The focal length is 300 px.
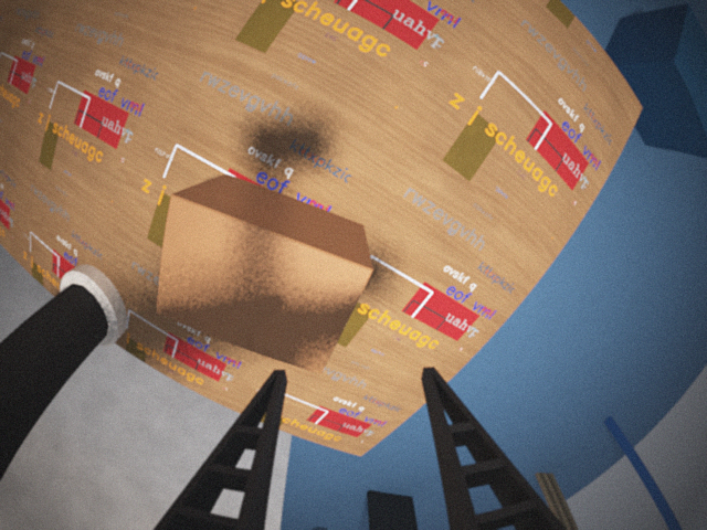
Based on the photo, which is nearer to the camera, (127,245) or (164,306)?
(164,306)

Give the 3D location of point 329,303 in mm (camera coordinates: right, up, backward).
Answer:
(-12, -19, -151)

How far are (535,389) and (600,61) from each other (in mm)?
1562

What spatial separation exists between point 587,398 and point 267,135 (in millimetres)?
2160

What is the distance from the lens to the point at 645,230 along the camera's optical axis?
935 millimetres

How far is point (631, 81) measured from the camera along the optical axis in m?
0.570

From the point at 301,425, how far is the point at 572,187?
0.367 m

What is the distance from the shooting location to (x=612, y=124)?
18.1cm

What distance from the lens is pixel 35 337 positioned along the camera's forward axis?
5.38 inches

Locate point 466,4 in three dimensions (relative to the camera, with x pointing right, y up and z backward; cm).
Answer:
(8.2, 18.8, -15.0)

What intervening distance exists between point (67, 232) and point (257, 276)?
251 mm

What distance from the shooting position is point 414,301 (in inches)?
9.62

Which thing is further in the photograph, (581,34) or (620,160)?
(620,160)

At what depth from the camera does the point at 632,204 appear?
0.888m

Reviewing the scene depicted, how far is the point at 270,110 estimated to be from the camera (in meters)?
0.182

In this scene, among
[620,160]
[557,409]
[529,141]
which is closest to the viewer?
[529,141]

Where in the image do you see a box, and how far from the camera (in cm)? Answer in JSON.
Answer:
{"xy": [261, 269], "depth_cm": 14.3}

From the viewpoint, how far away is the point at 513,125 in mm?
188
